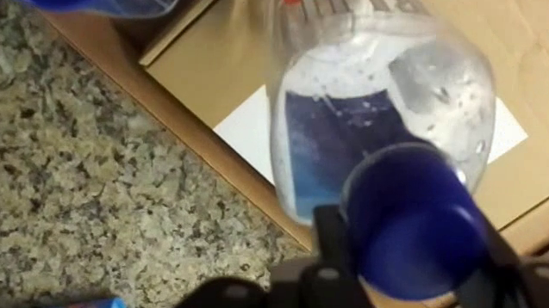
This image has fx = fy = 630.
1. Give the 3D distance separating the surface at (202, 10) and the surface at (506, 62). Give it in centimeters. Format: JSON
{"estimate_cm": 16.2}
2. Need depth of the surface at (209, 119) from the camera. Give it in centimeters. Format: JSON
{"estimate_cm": 34.6}
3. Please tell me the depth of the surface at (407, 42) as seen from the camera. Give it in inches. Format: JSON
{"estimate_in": 7.4}
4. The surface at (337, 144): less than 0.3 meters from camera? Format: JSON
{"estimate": true}
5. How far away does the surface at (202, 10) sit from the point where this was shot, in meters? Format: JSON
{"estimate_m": 0.317}
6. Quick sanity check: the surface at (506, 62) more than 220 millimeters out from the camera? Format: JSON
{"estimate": true}
